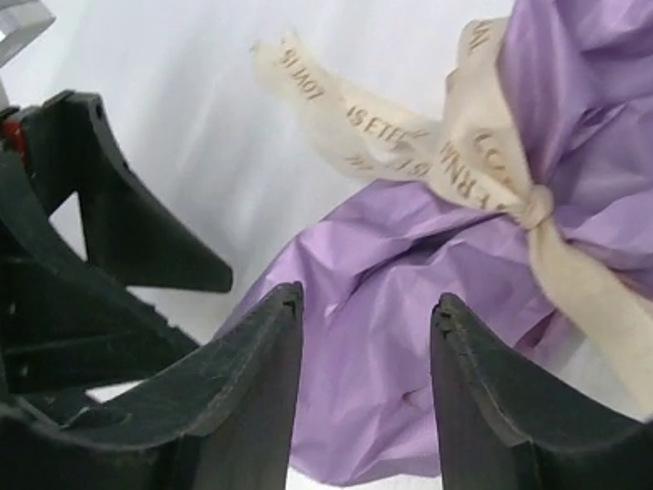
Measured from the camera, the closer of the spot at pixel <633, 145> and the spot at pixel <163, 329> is the spot at pixel <633, 145>.
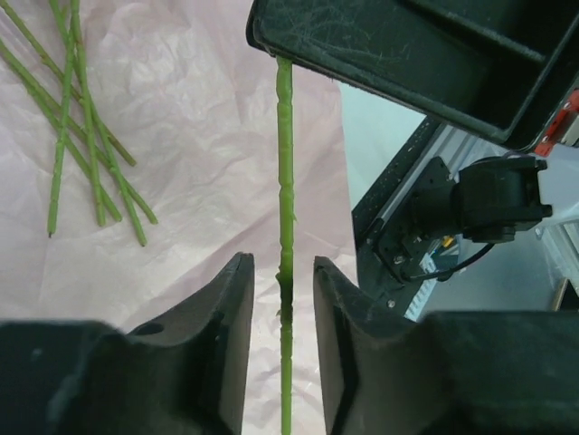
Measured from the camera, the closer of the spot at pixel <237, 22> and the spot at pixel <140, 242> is the spot at pixel <140, 242>.
